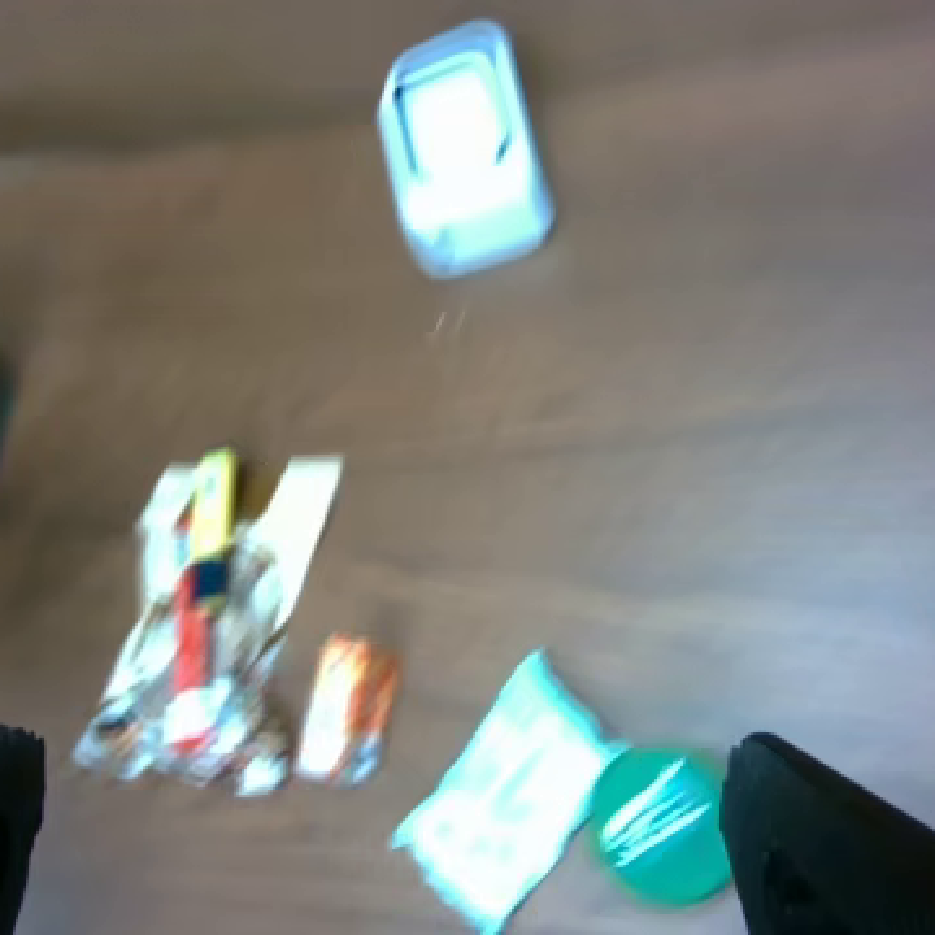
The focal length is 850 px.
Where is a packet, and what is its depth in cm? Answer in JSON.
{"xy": [486, 832], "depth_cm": 45.3}
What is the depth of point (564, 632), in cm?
48.8
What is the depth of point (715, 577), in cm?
46.2
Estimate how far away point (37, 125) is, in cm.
87.0
